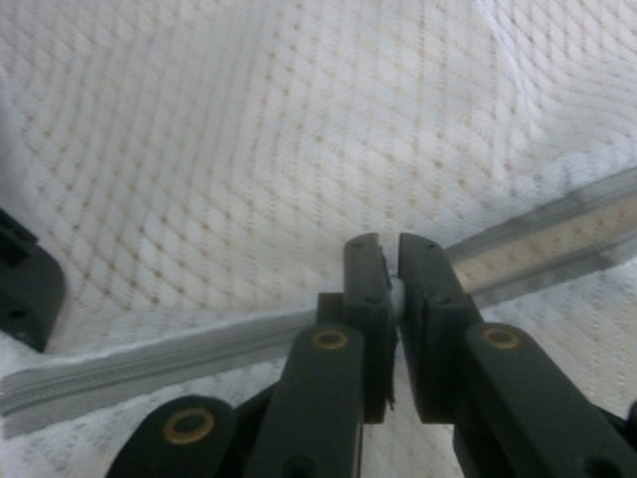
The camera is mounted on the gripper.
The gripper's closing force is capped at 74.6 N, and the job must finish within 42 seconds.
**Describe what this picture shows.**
A black robotic gripper is closing over a grey zipper on white, textured mesh-like fabric.

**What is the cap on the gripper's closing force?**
The closing force is capped at 74.6 N.

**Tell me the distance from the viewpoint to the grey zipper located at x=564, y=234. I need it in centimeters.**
10.9 cm

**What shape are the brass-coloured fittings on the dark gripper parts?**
They are round rings.

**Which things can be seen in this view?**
A black gripper, white patterned fabric, a grey zipper and a dark object at the left edge are in view.

